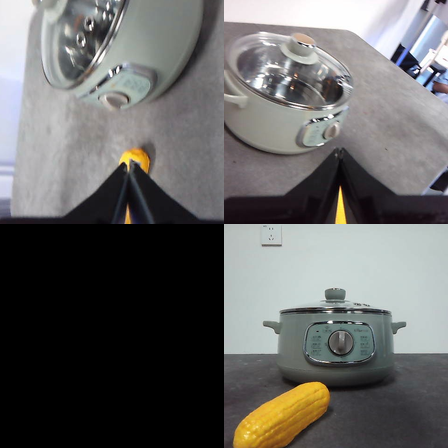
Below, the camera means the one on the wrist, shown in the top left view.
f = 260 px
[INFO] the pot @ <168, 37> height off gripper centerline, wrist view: up by 4.9 centimeters
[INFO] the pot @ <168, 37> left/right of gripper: right
